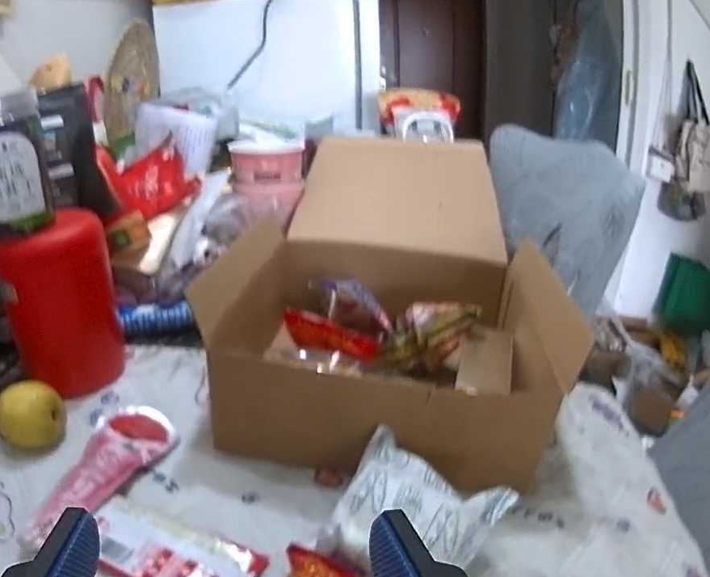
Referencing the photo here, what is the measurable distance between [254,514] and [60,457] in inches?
6.28

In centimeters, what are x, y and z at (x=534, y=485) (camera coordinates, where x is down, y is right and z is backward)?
(13.3, 13.7, -32.7)

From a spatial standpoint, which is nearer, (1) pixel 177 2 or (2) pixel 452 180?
(2) pixel 452 180

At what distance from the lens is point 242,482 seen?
30.6cm

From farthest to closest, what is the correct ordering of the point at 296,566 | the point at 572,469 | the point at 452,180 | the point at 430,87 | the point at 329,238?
the point at 430,87 > the point at 452,180 > the point at 329,238 > the point at 572,469 > the point at 296,566

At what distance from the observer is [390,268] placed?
0.51m

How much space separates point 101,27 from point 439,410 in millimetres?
1021

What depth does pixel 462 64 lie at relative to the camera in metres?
3.63

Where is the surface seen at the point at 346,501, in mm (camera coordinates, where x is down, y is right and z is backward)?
(120, -1, -265)

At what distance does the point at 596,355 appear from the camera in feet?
5.24

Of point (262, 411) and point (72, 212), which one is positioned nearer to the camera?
point (262, 411)

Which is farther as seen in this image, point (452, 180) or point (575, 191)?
point (575, 191)

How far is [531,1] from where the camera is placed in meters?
2.79

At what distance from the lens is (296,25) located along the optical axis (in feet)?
3.25

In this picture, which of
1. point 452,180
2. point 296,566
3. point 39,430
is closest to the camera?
point 296,566

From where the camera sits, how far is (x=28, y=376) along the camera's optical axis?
36.7cm

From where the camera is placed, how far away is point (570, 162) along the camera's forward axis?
0.80 m

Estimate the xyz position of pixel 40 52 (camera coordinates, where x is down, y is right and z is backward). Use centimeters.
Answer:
(-43.4, -48.9, -65.6)

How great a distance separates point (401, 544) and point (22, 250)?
1.146 feet

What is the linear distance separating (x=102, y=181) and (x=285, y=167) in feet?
0.64

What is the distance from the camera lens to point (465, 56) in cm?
360.8

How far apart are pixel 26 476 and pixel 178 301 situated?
255 mm

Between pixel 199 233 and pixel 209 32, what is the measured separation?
708mm
